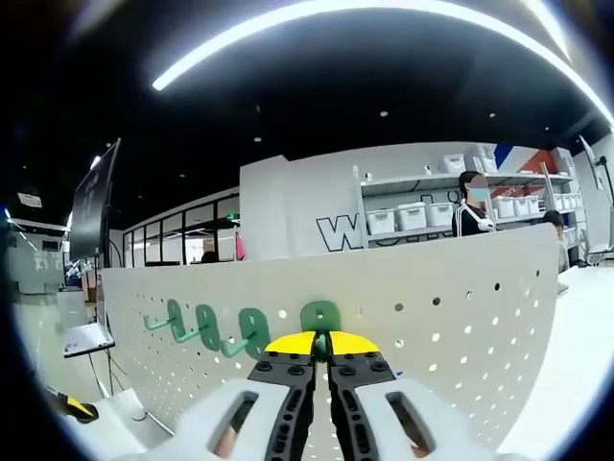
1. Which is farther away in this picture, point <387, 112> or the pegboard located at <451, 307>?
point <387, 112>
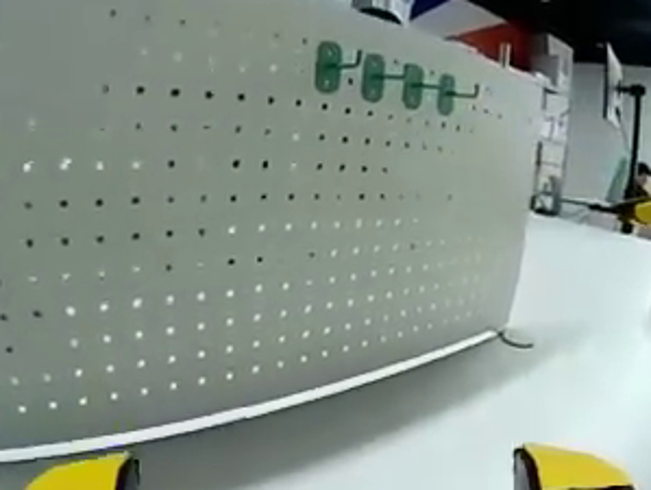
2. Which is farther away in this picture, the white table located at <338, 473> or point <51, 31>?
the white table located at <338, 473>
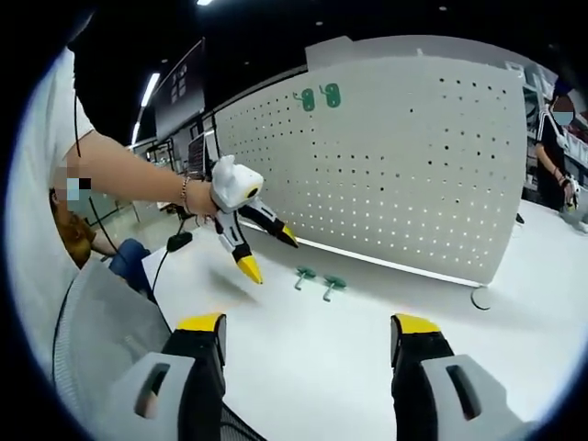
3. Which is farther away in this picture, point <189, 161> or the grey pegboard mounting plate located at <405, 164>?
point <189, 161>
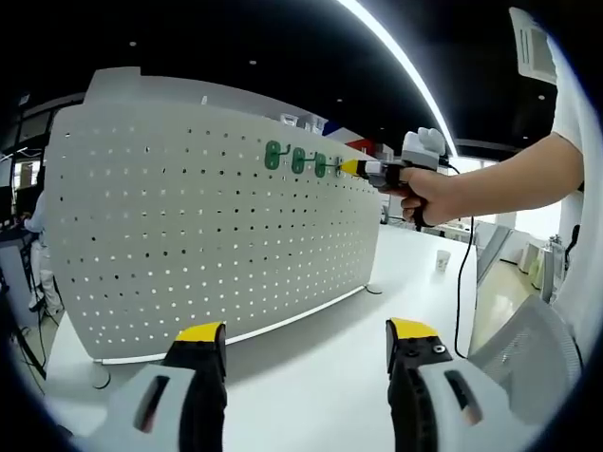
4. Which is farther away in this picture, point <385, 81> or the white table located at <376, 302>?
point <385, 81>
